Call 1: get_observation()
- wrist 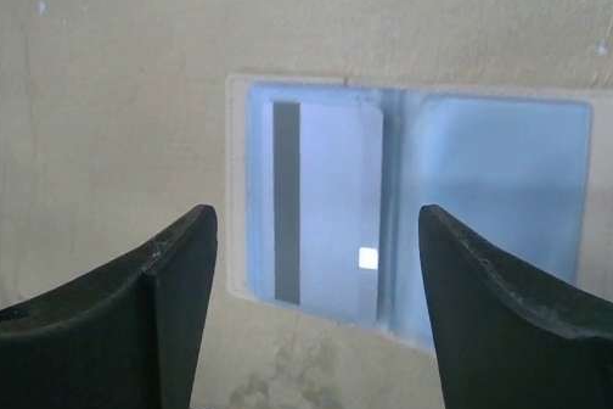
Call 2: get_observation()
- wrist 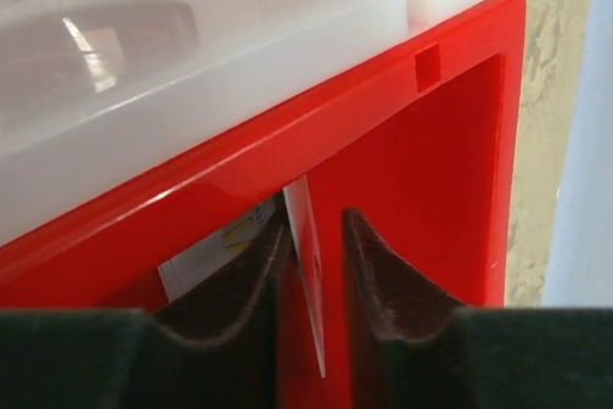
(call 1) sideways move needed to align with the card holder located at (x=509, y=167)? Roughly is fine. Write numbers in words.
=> Right: six centimetres.
